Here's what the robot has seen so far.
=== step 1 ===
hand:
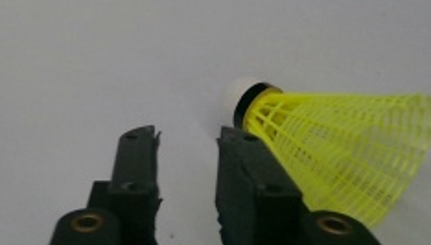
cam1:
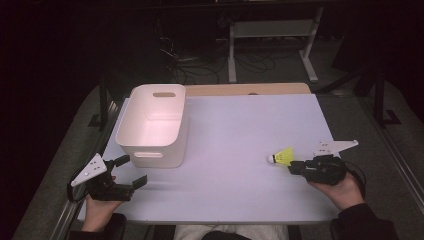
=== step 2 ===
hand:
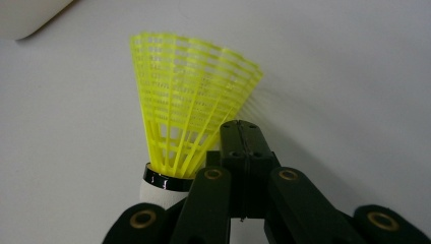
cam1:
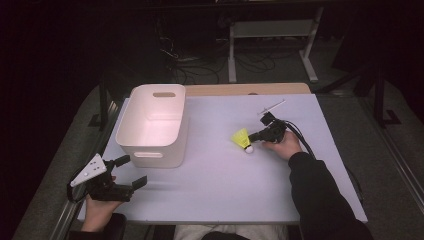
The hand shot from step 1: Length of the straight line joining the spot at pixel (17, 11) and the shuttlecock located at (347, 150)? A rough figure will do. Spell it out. Two hundred twenty-four millimetres.
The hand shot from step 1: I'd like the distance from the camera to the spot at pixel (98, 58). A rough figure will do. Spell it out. Two hundred twenty-four millimetres.
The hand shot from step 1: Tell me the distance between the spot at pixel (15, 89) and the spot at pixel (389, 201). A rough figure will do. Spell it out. One hundred ninety-two millimetres.
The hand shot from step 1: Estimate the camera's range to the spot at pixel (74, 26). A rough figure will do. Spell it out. Two hundred forty millimetres.
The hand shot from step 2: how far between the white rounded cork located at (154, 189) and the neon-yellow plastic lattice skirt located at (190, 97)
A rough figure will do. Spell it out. Forty millimetres.
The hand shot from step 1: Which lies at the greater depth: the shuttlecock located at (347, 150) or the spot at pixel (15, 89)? The spot at pixel (15, 89).
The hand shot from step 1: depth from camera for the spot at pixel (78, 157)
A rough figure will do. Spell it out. One hundred eighty-six millimetres.
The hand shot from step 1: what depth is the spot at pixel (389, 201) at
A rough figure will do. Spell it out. One hundred seventy-three millimetres.
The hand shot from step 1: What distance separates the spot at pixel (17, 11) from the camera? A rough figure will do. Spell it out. Two hundred forty-nine millimetres.
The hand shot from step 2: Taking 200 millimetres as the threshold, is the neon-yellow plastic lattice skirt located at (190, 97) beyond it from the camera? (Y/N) N.
